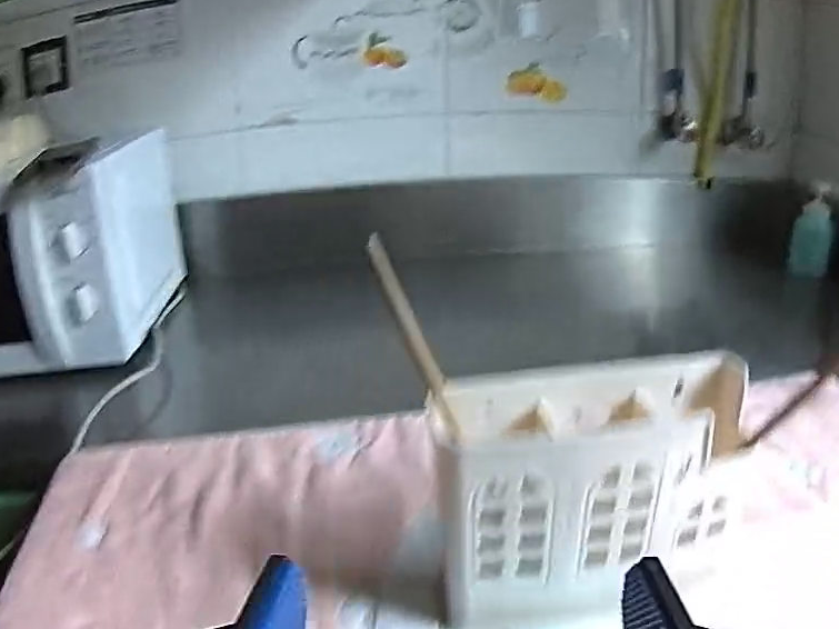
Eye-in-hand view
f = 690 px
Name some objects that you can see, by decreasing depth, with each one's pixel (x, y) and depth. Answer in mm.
- soap dispenser bottle: [810, 246], 1031 mm
- wooden chopstick: [411, 333], 368 mm

